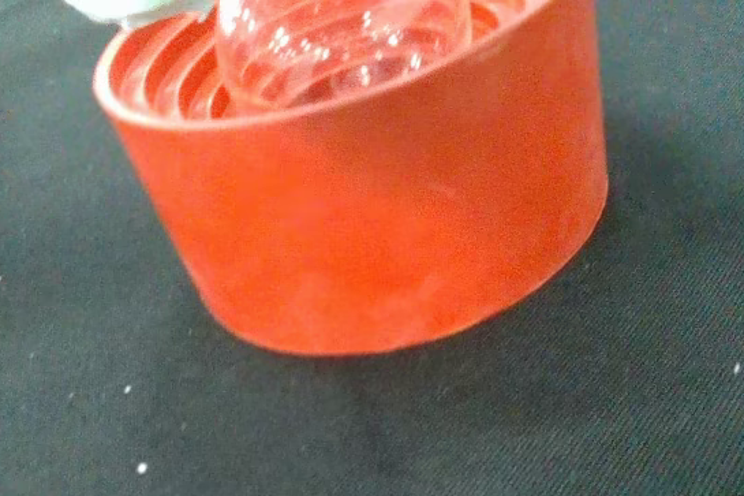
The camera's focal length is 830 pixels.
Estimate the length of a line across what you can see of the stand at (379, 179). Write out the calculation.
Actual size ≈ 8.9 cm
Edge pixels: (148, 190), (605, 169)
Size in the image = √((605 − 148)² + (190 − 169)²) = 457 px
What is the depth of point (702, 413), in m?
0.13
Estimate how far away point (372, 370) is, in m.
0.15
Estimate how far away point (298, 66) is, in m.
0.15
